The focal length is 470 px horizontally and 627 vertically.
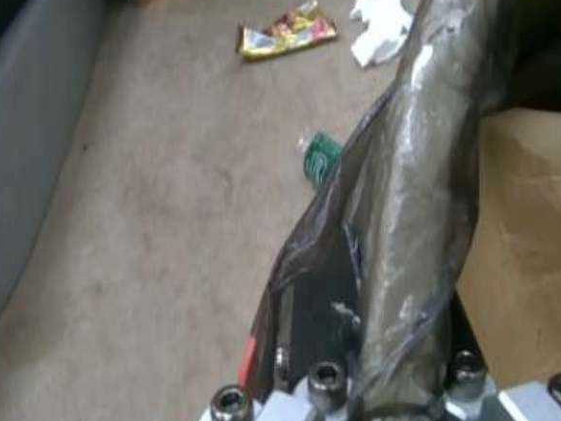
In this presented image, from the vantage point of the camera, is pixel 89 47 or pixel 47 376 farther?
pixel 89 47

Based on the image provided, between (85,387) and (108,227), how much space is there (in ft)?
0.723

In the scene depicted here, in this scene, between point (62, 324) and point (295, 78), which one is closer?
point (62, 324)

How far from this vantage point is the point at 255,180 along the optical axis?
0.757 m

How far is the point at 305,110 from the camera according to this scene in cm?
83.4

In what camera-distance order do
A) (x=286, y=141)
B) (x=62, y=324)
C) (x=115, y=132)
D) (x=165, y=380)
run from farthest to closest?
(x=115, y=132) > (x=286, y=141) > (x=62, y=324) > (x=165, y=380)

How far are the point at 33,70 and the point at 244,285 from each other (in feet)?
1.497

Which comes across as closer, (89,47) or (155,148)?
(155,148)

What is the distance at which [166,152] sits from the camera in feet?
2.766

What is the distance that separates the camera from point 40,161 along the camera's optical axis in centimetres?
79.5

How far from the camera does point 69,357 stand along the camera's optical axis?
0.631 metres

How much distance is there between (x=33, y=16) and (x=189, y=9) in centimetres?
39.6

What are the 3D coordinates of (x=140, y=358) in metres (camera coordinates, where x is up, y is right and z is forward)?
(-0.145, -0.180, 0.609)

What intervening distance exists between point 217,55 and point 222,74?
0.061 m

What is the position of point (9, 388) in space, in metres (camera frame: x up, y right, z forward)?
(-0.177, -0.358, 0.622)

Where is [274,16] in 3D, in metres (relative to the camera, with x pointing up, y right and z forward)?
(0.308, -0.010, 1.034)

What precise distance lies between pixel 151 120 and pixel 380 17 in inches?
18.05

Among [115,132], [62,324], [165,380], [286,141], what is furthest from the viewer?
[115,132]

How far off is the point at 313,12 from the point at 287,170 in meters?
0.326

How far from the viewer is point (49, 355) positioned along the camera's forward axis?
0.640 meters

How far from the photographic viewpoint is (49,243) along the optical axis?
0.766 m

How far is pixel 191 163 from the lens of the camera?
813 millimetres

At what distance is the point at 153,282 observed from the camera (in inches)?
26.74
